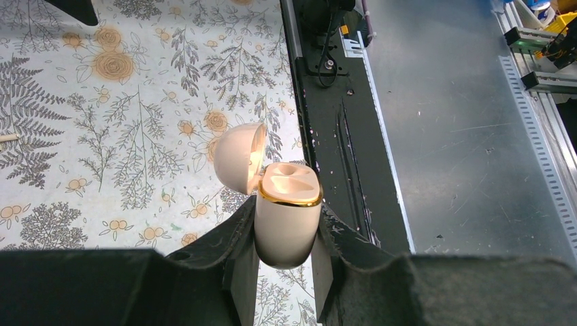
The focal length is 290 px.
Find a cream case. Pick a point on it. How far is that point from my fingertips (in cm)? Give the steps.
Where the fingertips would meet: pixel (285, 203), depth ≈ 14.9 cm
Cream case: pixel (287, 186), depth ≈ 9.9 cm
Forward = object depth - fingertip depth = 9.9 - 14.9 = -5.0 cm
Right of the fingertips ≈ 0.1 cm
Down from the fingertips ≈ -1.2 cm
Straight-line distance = √(forward² + right² + down²) = √((-5.0)² + 0.1² + (-1.2)²) = 5.1 cm
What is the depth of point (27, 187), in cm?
29.7
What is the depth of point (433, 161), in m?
0.472
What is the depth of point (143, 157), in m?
0.340
